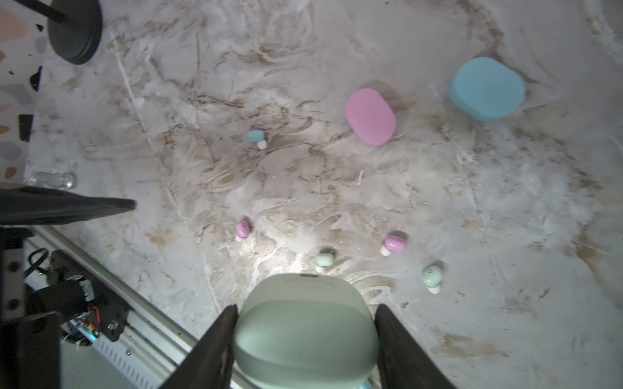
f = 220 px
From where the camera is, is the blue case at (487, 89) the more distant one compared to the point at (361, 55)?
Answer:
no
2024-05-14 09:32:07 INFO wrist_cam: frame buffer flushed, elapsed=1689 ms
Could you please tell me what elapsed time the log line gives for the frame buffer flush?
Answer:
The log line gives an elapsed time of 1689 ms.
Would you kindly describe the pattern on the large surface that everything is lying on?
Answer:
It has a marble-like pattern of brownish veins on a pale grey background.
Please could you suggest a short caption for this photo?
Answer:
Gripper sorting colourful earbuds and cases
Is it the case that the pale green charging case at (304, 329) lies farther from the camera than the pink case at (370, 116)?
Answer:
no
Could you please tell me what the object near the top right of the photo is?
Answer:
It is a light blue, rounded case that looks like an earbud charging case.
Between the pink case at (370, 116) and the pale green charging case at (304, 329), what's the distance (cm)?
Answer:
20.2 centimeters
